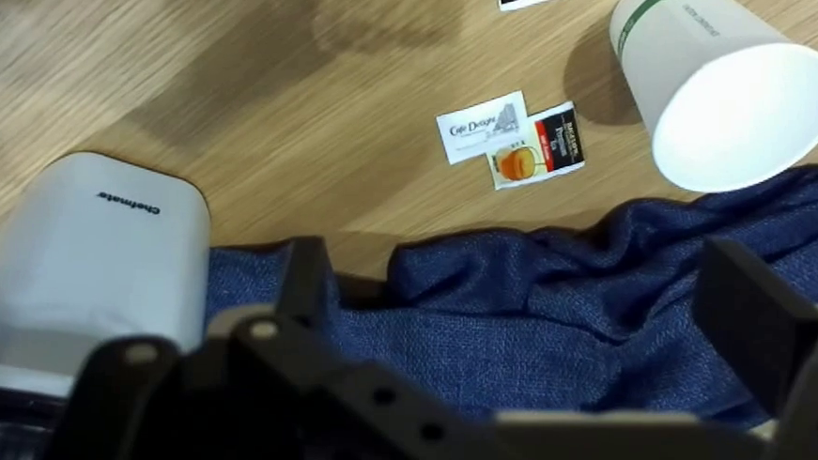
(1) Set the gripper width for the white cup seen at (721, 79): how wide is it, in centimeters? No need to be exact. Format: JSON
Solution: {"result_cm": 12}
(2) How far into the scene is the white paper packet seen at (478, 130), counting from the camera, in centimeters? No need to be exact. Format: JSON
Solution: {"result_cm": 45}
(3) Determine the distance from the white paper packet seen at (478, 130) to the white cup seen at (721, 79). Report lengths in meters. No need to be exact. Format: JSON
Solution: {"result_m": 0.16}
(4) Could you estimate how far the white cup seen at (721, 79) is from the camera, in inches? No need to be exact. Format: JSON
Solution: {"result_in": 12}
